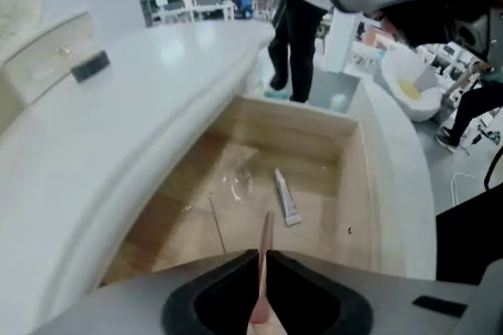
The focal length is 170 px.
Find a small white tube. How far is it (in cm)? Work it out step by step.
Location: (287, 199)
Endpoints: (276, 170), (294, 226)
Size in pixels = √((294 − 276)² + (226 − 170)²) = 59 px
Actual size ≈ 7.7 cm
Depth = focal length × actual size / size in pixels = 170 × 7.7 / 59 = 22.2 cm
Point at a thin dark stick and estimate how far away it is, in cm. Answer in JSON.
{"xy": [216, 222], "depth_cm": 19.5}
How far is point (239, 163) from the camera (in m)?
0.24
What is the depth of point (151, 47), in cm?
16.3
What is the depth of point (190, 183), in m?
0.23
